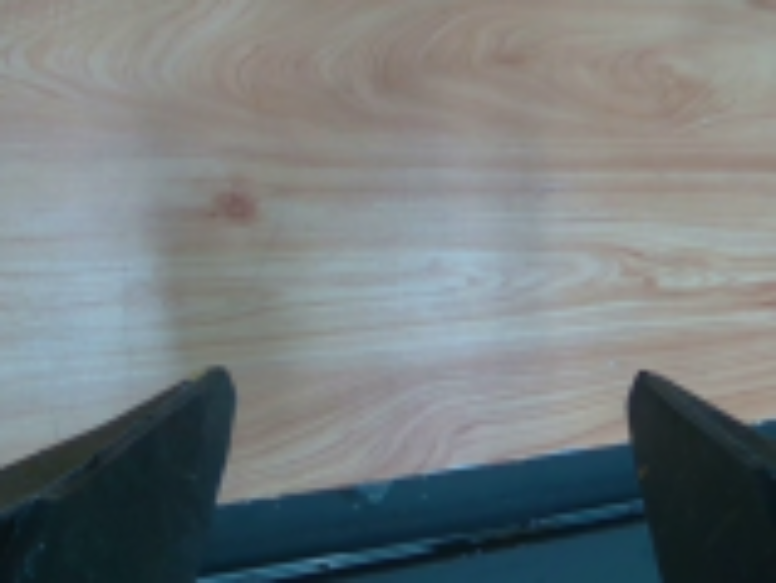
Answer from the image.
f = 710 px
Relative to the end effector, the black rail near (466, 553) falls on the right.
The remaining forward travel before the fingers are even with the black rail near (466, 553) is 0.032 meters.
